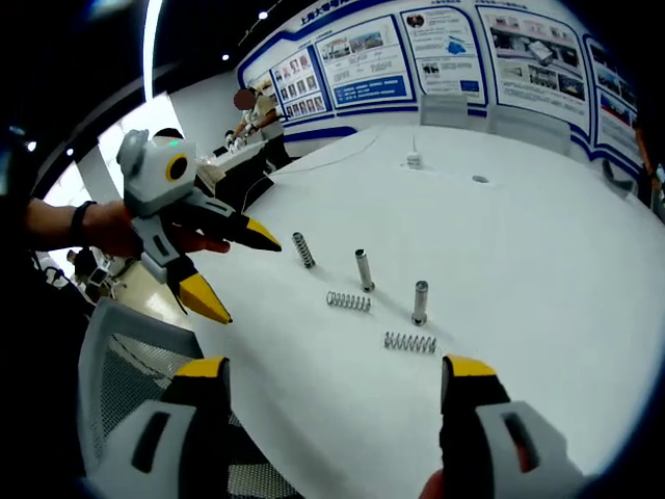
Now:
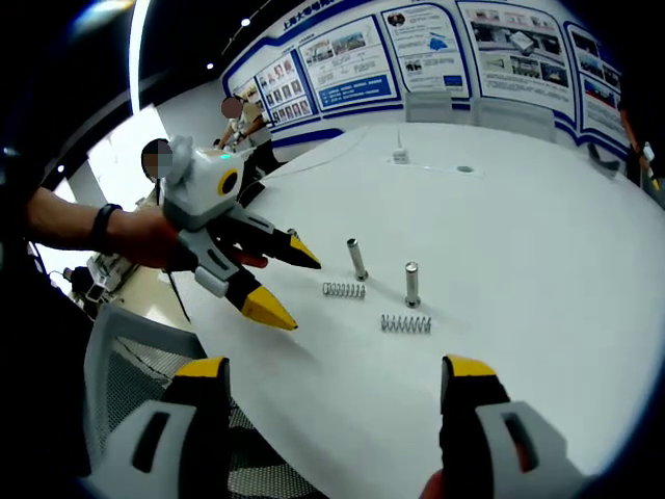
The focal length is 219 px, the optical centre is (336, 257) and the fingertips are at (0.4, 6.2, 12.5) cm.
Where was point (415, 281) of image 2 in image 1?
[423, 299]
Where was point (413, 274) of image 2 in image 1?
[422, 294]
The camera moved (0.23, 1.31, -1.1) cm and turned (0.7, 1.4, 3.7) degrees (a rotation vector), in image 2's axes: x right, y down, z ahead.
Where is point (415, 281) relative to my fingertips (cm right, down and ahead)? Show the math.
Match in image 1: (423, 299)
Lens distortion: too large to triangulate
Estimated depth: about 19.9 cm
Right of the camera: about 7.5 cm
Down from the camera: about 2.3 cm
From the fingertips = (right, down, depth) - fingertips = (7.5, 2.3, 19.9) - (0.4, 6.2, 12.5) = (7.1, -3.9, 7.4) cm
Would the fingertips close on that exact spot? no
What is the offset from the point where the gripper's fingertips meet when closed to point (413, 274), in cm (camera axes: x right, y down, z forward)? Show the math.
Match in image 1: (422, 294)
Lens distortion: small
Without the rotation = (422, 294) rotated by (-0.7, -1.4, -3.7) degrees = (418, 291)
Parallax in y = 291 - 274 = 17 px
Pixels from centre = 291 - 257 = 34 px
Depth = (focal length * move down - pixels from centre * move ahead) / parallax = (219 * 1.31 - 34 * (-1.1)) / 17 = (286.89 - (-37.4)) / 17 = 324.29 / 17 = 19.1 cm
Right of the camera: about 7.0 cm
Down from the camera: about 1.6 cm
From the fingertips = (right, down, depth) - fingertips = (7.0, 1.6, 19.1) - (0.4, 6.2, 12.5) = (6.6, -4.6, 6.6) cm
Would the fingertips close on that exact spot? no
